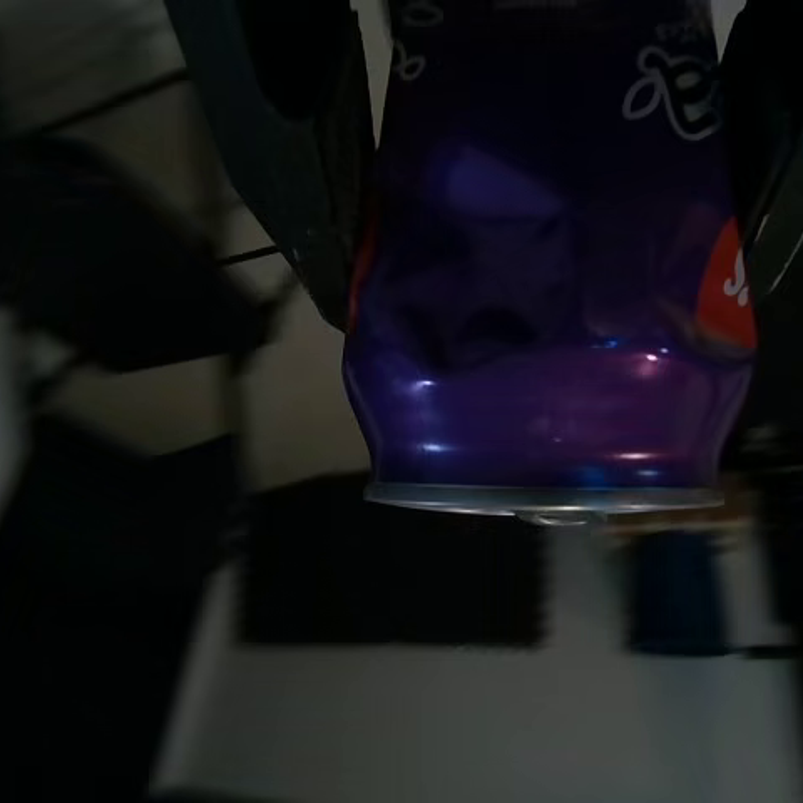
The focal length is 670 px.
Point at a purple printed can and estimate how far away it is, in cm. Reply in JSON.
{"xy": [549, 343], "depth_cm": 6.4}
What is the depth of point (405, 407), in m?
0.069
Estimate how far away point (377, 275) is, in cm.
7.0
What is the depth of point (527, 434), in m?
0.065
